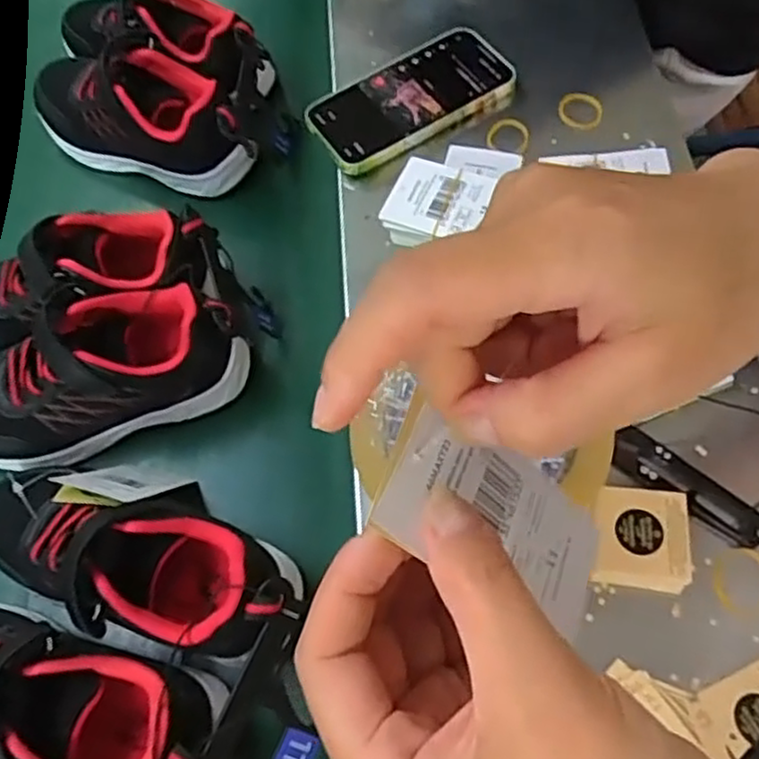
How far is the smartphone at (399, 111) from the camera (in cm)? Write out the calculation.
Edge pixels: (325, 146), (500, 53)
Real span across the line of sight ≈ 14.7 cm
Span in pixels = √((500 − 325)² + (146 − 53)²) = 198 px
Focal length ≈ 710 px
Depth = focal length × real span ÷ span in pixels = 710 × 14.7 ÷ 198 = 52.7 cm
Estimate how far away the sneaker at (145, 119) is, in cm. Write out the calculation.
Edge pixels: (33, 93), (256, 156)
Real span across the line of sight ≈ 18.1 cm
Span in pixels = √((256 − 33)² + (156 − 93)²) = 232 px
Depth = focal length × real span ÷ span in pixels = 710 × 18.1 ÷ 232 = 55.4 cm
